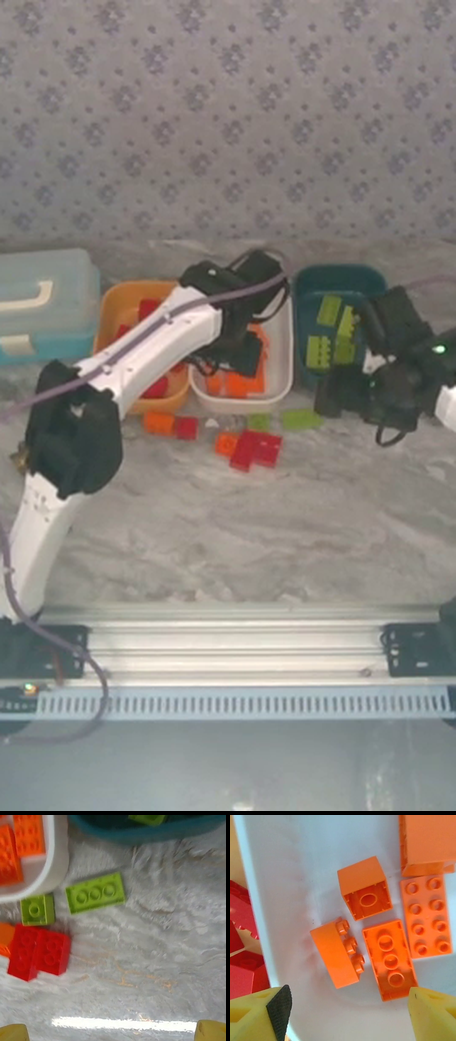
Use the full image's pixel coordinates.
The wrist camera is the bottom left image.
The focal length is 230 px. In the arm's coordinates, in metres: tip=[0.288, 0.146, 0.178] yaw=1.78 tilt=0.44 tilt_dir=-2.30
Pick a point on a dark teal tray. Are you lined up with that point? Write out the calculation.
Dark teal tray: at (154, 833)
Going straight down, the gripper lands at: (150, 966)
Offset right in the image ≈ 0.010 m
Offset up in the image ≈ 0.116 m
Image right, in the arm's axes = (cos(yaw), sin(yaw)) = (cos(1.78), sin(1.78)) = (-0.208, 0.978)
Image up, in the arm's axes = (-sin(yaw), cos(yaw)) = (-0.978, -0.208)
Move = offset right · image right + offset up · image up = 0.010 · (-0.208, 0.978) + 0.116 · (-0.978, -0.208) = (-0.116, -0.014) m
Target = tip + move = (0.288, 0.146) + (-0.116, -0.014) = (0.172, 0.132) m
Length of the move = √((-0.116)² + (-0.014)²) = 0.117 m
Lined up (within 0.02 m)? 0.117 ≥ 0.02, so no
